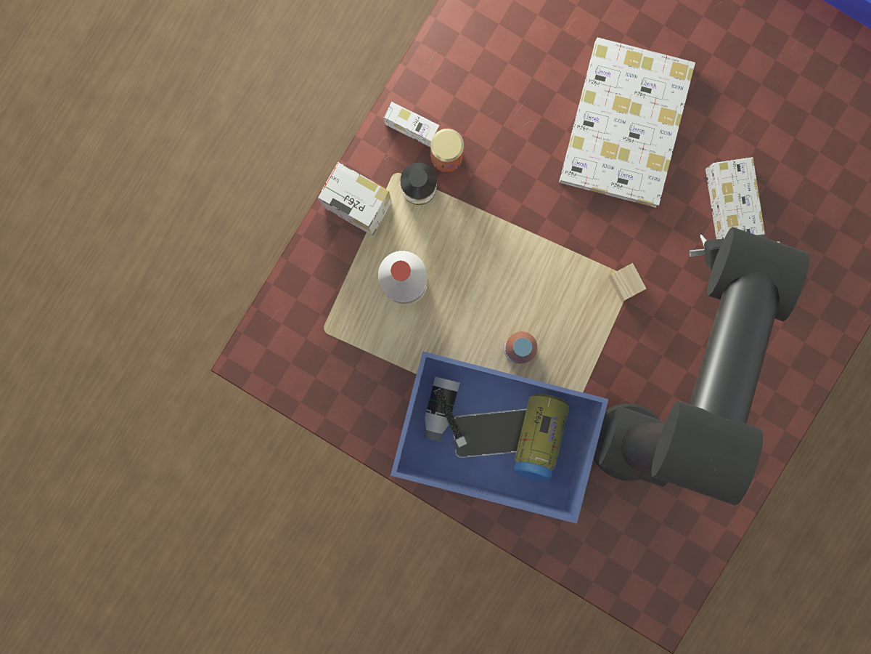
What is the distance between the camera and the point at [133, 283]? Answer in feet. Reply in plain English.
That's 11.2 ft.

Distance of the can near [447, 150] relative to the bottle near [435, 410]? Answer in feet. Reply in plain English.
Close to 1.4 ft.

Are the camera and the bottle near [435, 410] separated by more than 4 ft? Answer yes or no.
yes

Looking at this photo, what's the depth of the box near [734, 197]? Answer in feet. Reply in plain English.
Close to 8.3 ft.

